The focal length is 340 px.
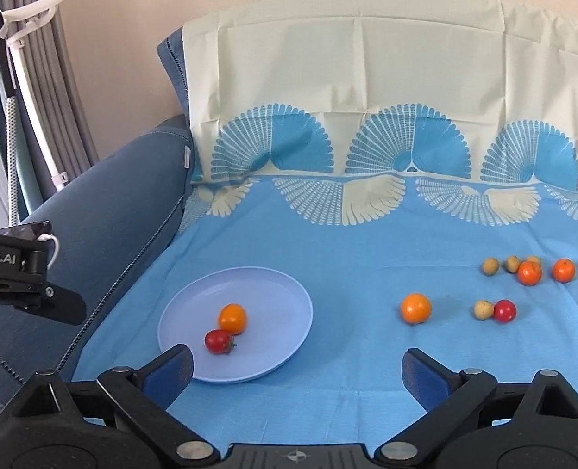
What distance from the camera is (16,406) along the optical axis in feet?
0.19

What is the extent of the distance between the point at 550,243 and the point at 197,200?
69.1 cm

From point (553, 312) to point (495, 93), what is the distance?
47.8 centimetres

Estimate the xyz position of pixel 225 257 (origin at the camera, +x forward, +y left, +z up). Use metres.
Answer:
(0.548, 0.102, -0.036)

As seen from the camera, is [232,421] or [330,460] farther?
[232,421]

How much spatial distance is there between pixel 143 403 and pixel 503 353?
0.39 meters

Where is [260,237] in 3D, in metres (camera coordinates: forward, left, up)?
(0.576, 0.047, -0.005)

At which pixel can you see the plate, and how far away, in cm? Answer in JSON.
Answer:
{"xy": [292, 292], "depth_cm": 44.1}

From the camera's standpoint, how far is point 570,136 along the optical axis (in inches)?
21.89

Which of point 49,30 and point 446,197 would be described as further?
point 49,30

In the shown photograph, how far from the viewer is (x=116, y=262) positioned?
48.2cm

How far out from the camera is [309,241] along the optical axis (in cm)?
56.0

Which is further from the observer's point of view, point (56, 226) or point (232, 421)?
point (56, 226)

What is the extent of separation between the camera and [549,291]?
38.6cm

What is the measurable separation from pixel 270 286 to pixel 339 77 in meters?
0.45

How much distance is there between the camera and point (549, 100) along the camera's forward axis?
0.56m

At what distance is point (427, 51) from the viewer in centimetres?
59.6

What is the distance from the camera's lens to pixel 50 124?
809 millimetres
